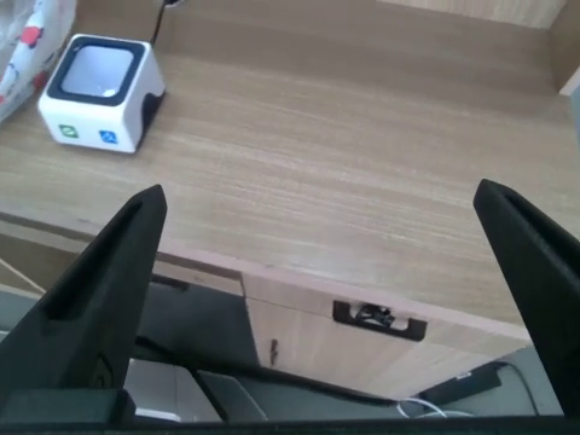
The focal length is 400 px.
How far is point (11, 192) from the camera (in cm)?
41.1
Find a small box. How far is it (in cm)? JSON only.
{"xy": [104, 91], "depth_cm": 41.2}
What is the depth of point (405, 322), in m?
0.443
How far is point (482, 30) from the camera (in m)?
0.602
